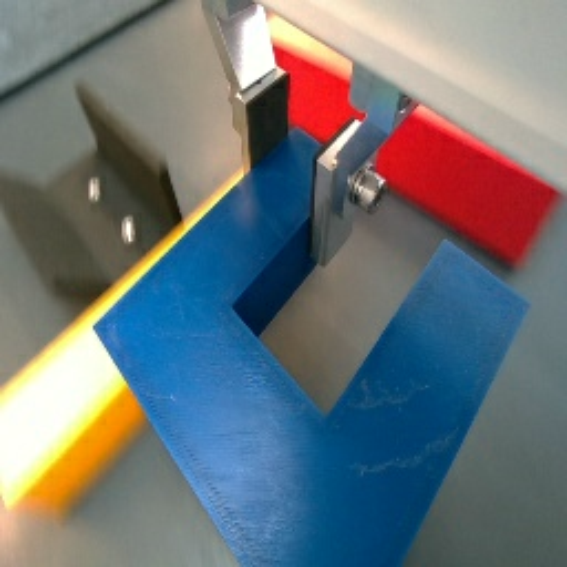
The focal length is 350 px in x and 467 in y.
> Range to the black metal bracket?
~10.1 inches.
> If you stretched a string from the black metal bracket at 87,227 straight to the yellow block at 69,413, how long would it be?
~5.2 inches.
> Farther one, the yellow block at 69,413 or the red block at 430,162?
The red block.
